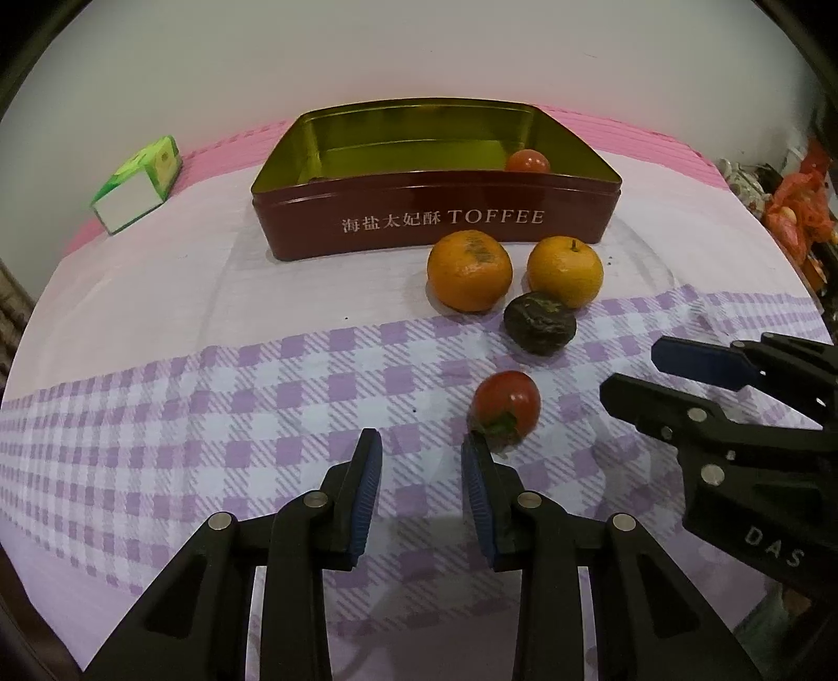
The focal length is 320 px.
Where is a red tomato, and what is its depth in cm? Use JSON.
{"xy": [507, 401], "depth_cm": 11.3}
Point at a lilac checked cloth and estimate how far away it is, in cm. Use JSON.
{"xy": [210, 424], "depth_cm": 13.2}
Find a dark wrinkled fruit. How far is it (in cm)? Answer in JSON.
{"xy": [539, 322], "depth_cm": 13.2}
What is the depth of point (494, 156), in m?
0.27
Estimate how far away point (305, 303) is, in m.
0.17
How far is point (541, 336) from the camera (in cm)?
13.3
